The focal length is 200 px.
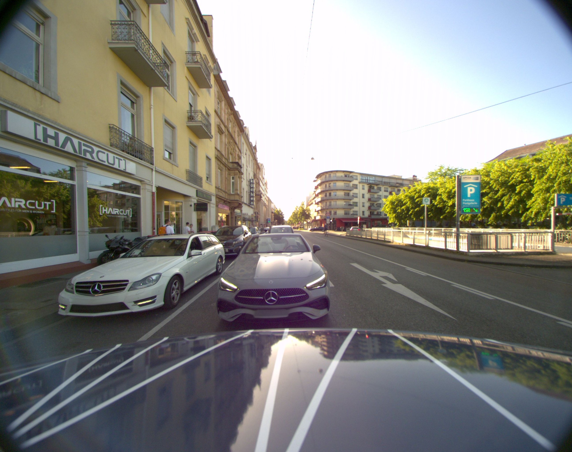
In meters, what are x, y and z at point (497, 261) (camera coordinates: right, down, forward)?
(8.84, 1.42, 8.45)

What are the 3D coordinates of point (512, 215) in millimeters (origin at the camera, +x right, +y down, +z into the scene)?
(20238, -1168, 18061)

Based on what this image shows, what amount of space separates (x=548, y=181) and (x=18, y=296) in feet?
89.9

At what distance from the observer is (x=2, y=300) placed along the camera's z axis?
4425 millimetres

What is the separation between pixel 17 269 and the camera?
17.1 ft

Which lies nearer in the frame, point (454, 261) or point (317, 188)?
point (454, 261)

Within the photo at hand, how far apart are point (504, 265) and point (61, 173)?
678 inches

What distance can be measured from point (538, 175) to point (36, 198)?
104 feet

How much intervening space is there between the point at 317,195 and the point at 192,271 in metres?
69.9

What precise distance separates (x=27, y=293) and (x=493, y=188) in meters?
29.9

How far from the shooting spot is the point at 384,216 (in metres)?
68.7

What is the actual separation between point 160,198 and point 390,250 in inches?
620

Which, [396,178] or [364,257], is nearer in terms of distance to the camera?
[364,257]

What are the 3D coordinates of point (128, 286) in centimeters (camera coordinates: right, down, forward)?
(-267, 98, 339)

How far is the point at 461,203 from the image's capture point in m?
10.2

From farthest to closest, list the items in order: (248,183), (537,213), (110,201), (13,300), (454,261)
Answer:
1. (248,183)
2. (537,213)
3. (110,201)
4. (454,261)
5. (13,300)

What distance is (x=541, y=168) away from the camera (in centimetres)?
1529

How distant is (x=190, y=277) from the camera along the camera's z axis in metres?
4.69

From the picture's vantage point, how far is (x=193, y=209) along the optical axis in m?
14.6

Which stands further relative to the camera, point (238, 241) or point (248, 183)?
point (248, 183)

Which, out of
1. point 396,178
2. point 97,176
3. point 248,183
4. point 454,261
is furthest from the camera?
point 396,178

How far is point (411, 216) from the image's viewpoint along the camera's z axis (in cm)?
2967

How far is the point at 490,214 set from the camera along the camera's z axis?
19776mm
